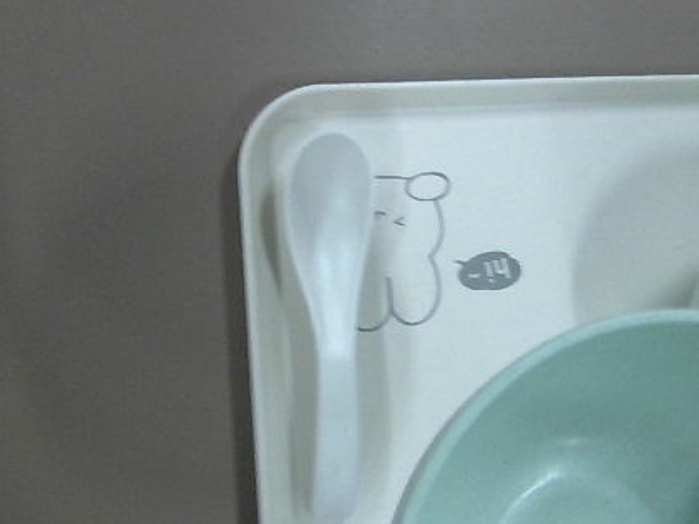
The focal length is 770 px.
(1) Compute the depth of the surface at 679,40 in camera coordinates.
Solution: I'd say 0.376 metres.
(2) Which has more distance from the camera: the surface at 645,70 or the surface at 307,223?
Solution: The surface at 645,70 lies farther out.
(3) distance from camera to the surface at 445,166?
Solution: 0.334 metres.
